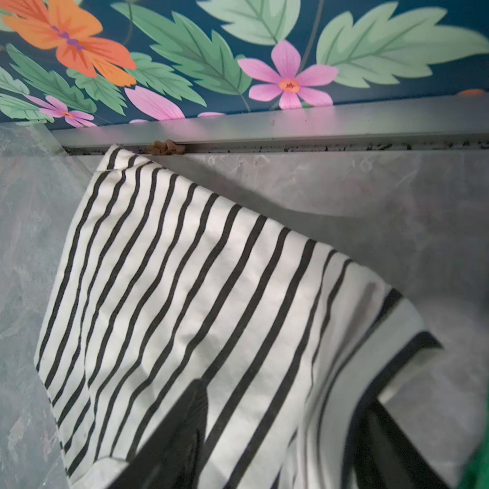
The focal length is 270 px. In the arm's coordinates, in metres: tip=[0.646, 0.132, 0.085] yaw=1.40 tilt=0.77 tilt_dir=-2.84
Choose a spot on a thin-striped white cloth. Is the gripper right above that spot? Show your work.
Thin-striped white cloth: pixel (191, 291)
Where the gripper would land: (308, 362)
Offset right in the picture ≈ -0.080 m
Offset up in the picture ≈ 0.035 m
Picture right, in the arm's axes = (cos(yaw), sin(yaw)) = (cos(1.40), sin(1.40)) = (0.170, 0.985)
Picture up, in the arm's axes = (-sin(yaw), cos(yaw)) = (-0.985, 0.170)
Move = offset right × picture right + offset up × picture up = -0.080 × (0.170, 0.985) + 0.035 × (-0.985, 0.170) = (-0.048, -0.073) m
New position = tip + move = (0.646, 0.132) + (-0.048, -0.073) = (0.598, 0.059) m
Length of the move = √((-0.048)² + (-0.073)²) = 0.087 m
Lined up (within 0.02 m)? 0.087 ≥ 0.02, so no
